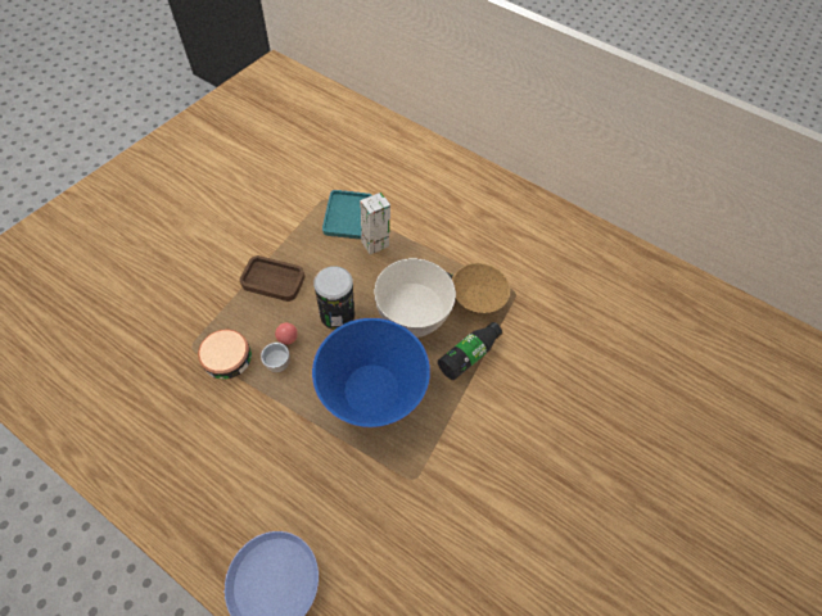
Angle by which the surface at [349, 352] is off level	62 degrees
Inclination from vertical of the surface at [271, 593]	90 degrees
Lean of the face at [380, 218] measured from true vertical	0 degrees
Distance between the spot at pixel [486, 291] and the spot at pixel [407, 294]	15.8 centimeters
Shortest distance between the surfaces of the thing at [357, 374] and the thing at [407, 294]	1.7 centimeters
